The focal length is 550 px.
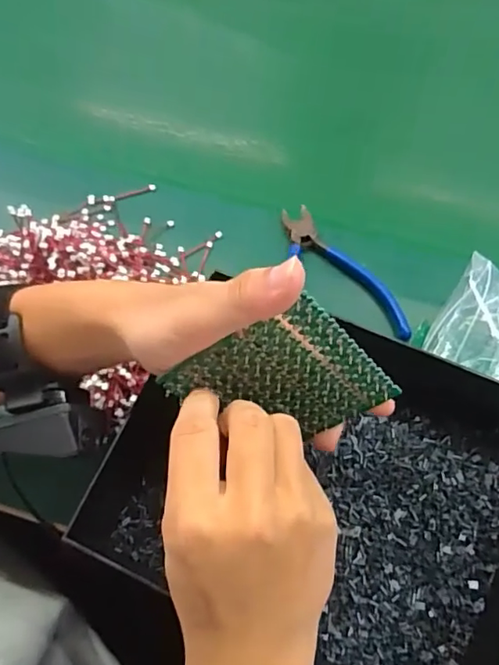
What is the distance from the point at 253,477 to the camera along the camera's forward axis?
0.684 feet

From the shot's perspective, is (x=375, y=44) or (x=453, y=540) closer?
(x=453, y=540)

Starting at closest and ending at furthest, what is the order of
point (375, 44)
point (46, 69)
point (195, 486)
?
point (195, 486), point (375, 44), point (46, 69)

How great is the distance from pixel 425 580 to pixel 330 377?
0.486 feet

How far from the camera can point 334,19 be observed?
0.69 m

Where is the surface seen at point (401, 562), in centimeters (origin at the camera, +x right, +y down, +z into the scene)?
(9.2, 14.0, 31.0)

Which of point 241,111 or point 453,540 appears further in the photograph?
point 241,111

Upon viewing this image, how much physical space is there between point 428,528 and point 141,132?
646 millimetres

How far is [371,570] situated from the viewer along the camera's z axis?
1.014 ft

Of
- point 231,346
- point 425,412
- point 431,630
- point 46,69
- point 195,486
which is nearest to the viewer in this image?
point 195,486

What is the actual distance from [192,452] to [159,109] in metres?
0.65

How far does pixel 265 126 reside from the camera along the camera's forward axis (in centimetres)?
75.0

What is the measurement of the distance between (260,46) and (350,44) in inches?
4.13

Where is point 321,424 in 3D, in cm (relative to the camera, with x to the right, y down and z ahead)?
(3.9, 5.0, 28.2)

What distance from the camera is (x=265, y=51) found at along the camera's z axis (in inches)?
27.22

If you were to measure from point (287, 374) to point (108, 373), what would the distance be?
18.0cm

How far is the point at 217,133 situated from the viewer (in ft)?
2.51

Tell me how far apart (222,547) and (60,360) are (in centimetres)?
14.9

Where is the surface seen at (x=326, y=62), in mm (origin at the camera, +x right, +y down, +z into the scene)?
(96, -310, 695)

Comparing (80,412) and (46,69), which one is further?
(46,69)

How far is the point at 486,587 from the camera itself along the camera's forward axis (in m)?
0.30

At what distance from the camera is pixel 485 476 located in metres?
0.33

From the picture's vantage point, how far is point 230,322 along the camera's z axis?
0.24 metres
